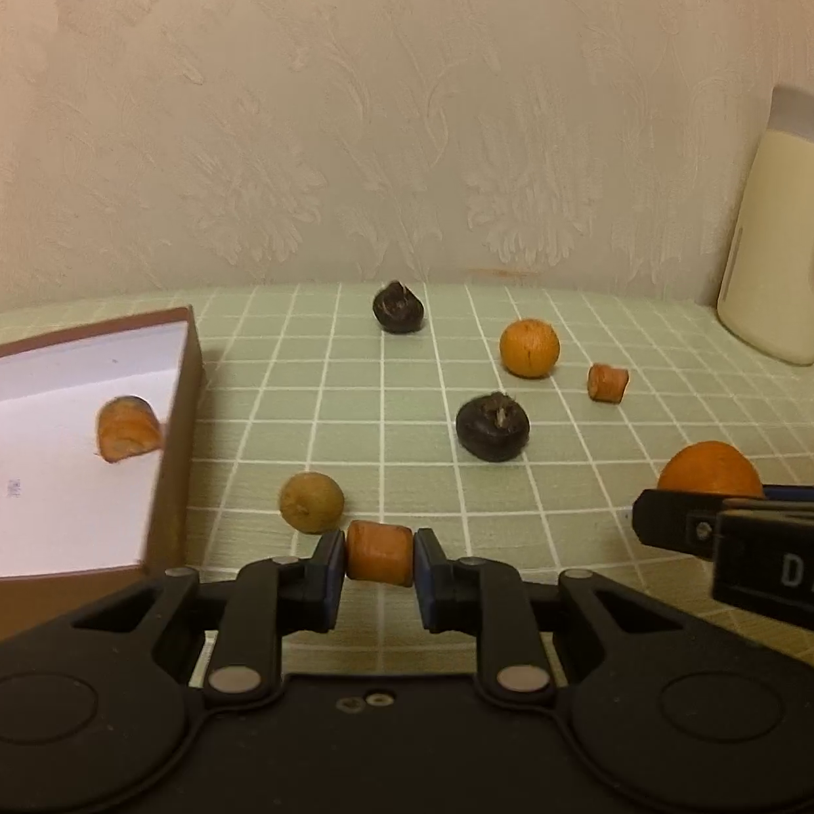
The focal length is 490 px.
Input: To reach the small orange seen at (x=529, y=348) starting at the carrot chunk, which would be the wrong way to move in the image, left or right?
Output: left
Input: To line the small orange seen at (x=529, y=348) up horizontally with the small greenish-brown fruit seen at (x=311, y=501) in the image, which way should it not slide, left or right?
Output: right
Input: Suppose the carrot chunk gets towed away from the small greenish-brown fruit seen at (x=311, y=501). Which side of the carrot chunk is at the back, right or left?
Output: right
